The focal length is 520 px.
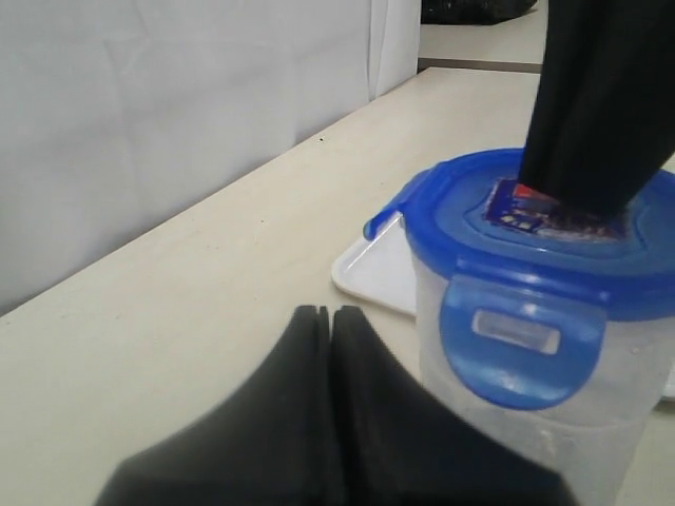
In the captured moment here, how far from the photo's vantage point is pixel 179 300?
41.4cm

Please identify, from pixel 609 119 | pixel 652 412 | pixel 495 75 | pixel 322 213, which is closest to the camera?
pixel 609 119

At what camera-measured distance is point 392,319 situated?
37.1 cm

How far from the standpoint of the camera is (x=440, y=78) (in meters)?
0.950

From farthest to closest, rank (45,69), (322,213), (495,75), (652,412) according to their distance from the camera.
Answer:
1. (495,75)
2. (322,213)
3. (45,69)
4. (652,412)

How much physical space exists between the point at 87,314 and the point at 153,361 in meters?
0.091

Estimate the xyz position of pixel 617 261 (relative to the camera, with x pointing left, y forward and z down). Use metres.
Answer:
(-0.068, 0.126, 0.008)

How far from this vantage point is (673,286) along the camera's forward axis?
0.386ft

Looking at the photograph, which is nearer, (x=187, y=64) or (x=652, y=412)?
(x=652, y=412)

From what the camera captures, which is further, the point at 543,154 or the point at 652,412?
the point at 652,412

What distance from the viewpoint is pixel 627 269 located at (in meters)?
0.123

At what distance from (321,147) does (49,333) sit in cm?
39.9

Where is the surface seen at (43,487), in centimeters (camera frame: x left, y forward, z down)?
(15.5, 27.8, 13.7)

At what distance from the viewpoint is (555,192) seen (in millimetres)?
145

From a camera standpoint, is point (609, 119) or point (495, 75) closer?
point (609, 119)

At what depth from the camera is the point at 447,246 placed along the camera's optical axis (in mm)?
136

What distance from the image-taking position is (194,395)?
32.5cm

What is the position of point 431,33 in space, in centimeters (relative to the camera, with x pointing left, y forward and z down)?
(-25.3, 137.0, -51.5)

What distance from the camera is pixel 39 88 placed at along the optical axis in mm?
410

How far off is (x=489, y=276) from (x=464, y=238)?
0.69 inches

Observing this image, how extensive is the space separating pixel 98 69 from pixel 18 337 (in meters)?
0.228

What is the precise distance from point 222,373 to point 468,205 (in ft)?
0.776

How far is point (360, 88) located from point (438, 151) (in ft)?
0.780
